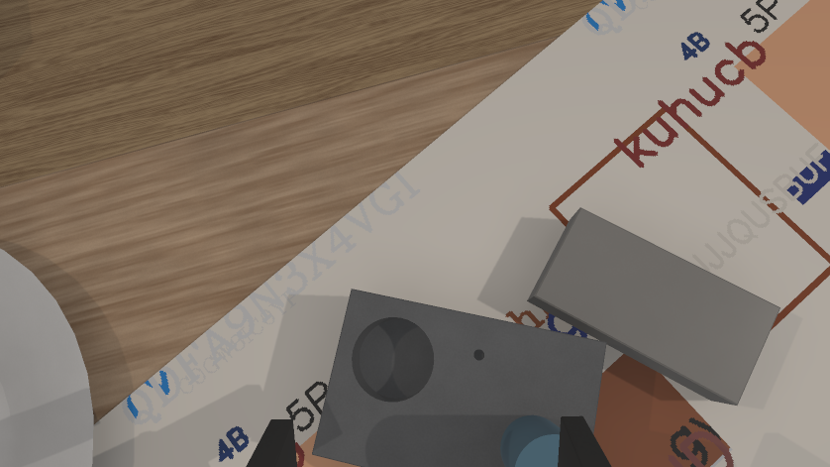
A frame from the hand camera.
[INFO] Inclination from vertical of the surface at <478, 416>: 90°
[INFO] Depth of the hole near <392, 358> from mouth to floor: 0.02 m
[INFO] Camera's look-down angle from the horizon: 77°
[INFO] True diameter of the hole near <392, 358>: 0.04 m
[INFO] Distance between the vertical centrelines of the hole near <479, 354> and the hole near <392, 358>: 0.04 m
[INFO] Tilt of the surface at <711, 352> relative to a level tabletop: 0°
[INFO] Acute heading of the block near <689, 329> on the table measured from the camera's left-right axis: 30°
